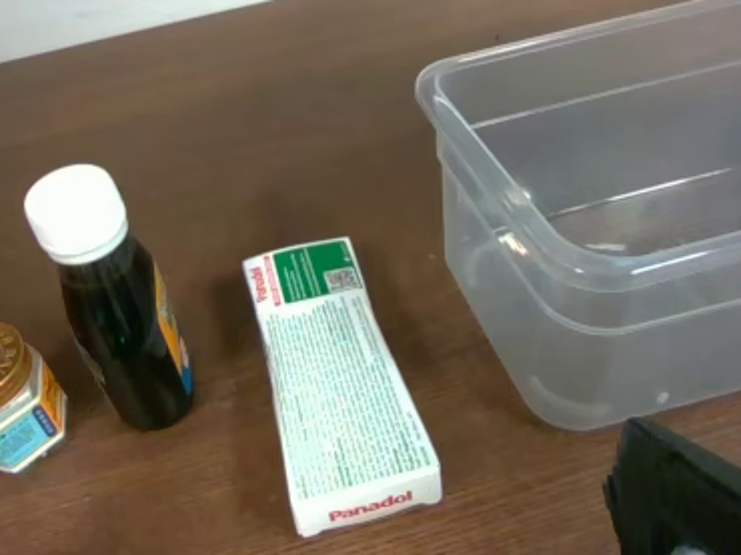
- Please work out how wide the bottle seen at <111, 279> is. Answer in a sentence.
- It measures about 0.035 m.
